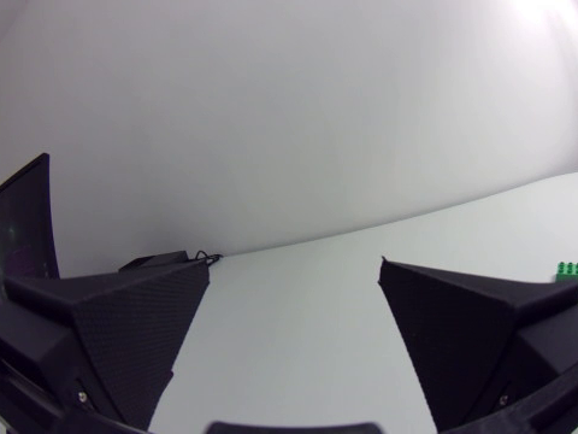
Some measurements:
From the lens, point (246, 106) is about 0.735 meters away.
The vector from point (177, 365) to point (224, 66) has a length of 0.763 meters.
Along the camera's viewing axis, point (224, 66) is 0.709 meters out.
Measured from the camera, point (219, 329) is 0.450 meters away.
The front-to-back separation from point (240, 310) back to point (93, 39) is 0.211 meters.
